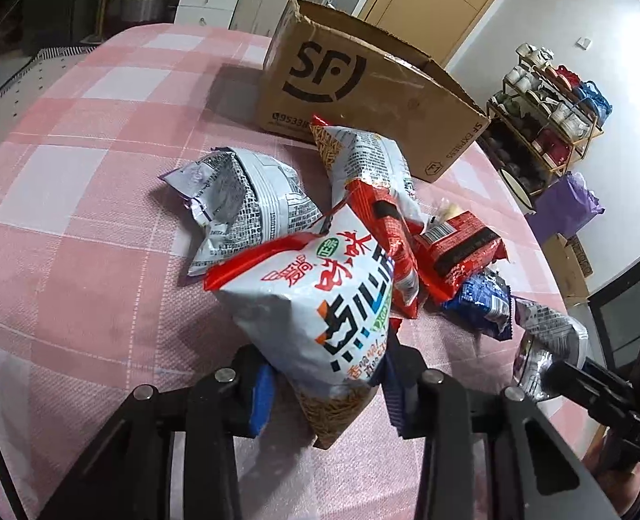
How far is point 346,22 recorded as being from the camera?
27.1 cm

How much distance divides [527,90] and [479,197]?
161.3 cm

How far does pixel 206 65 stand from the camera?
28.2 centimetres

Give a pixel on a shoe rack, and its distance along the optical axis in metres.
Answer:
(551, 115), 1.073 metres

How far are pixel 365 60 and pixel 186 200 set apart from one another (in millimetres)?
173

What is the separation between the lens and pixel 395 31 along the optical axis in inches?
70.91

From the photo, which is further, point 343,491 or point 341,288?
point 343,491

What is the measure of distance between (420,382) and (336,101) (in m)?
0.226

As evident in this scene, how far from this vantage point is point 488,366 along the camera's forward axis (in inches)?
8.48

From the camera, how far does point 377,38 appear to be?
0.962 feet

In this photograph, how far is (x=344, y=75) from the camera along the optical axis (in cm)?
19.8

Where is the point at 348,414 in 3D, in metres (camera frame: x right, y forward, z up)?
(0.011, 0.101, -0.061)

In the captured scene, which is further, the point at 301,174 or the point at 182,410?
the point at 301,174

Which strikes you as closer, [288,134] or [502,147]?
[288,134]

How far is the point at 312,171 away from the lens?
24.3 cm

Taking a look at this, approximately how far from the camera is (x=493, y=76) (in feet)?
5.616

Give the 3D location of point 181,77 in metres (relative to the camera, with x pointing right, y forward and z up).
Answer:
(-0.164, 0.251, 0.210)

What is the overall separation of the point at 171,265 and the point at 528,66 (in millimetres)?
2222
